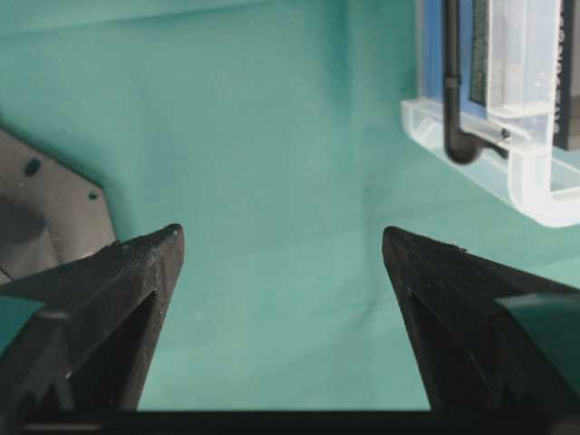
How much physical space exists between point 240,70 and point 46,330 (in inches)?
12.74

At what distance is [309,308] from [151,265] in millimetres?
348

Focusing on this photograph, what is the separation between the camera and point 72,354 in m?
0.10

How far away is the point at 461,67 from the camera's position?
1.087 ft

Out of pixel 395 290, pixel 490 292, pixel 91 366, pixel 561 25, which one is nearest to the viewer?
pixel 490 292

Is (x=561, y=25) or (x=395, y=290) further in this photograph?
(x=561, y=25)

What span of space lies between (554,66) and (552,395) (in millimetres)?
205

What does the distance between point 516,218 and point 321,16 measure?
237 mm

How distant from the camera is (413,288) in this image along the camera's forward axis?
0.458 feet

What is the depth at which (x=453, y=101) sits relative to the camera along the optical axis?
1.055ft

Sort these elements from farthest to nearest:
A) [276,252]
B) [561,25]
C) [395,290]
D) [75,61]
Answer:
[276,252]
[75,61]
[561,25]
[395,290]

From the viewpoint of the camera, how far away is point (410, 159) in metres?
0.44

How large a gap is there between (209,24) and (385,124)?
5.77 inches

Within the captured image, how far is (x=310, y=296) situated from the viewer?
0.47m

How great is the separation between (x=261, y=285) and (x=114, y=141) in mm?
158

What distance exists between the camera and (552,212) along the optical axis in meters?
0.28

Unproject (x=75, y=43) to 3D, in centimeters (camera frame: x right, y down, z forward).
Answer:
(-13.1, -10.9, 36.7)

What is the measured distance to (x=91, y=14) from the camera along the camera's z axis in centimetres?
36.3

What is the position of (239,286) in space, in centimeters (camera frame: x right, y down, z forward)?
(-3.2, 5.8, 45.3)

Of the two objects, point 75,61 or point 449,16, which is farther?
point 75,61

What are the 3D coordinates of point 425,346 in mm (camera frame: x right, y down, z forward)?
(33, 31, 133)

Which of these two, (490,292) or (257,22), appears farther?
(257,22)

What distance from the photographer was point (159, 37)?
37.6cm
